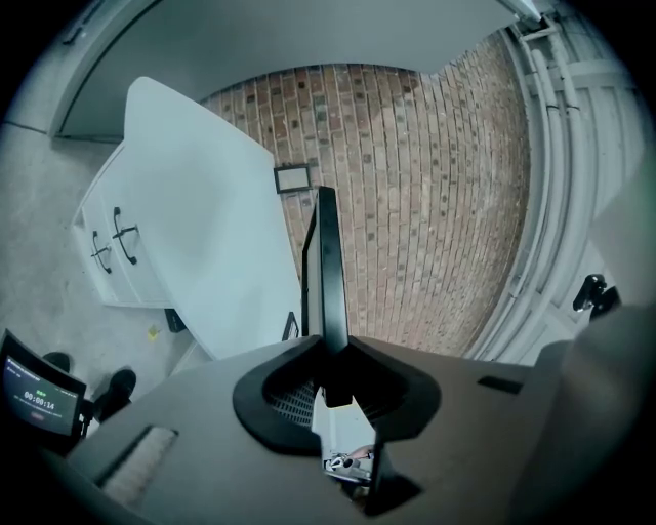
**Question:** How far back from the lens is the surface at (464,239)? Round it. Don't use digits.
**Answer:** Seventy-eight centimetres.

**Question:** How far from the camera would you say the surface at (419,191) is? Round it. Don't use digits.
**Answer:** Sixty-six centimetres.

**Question:** What depth would a depth sensor at the camera report for the surface at (366,151)? Round it. Don't use digits.
**Answer:** Fifty-nine centimetres.

**Question:** Quick check: how far is the surface at (464,239) from the surface at (404,130)? Round it. Don't use digits.
**Answer:** Seventy-one centimetres.

**Question:** What distance is the surface at (460,158) from the camera at? Round it. Don't use digits.
**Answer:** Fifty-eight centimetres.

**Question:** Find out if the surface at (272,135) is farther than 30 centimetres from the camera
Return a boolean.
**Answer:** True

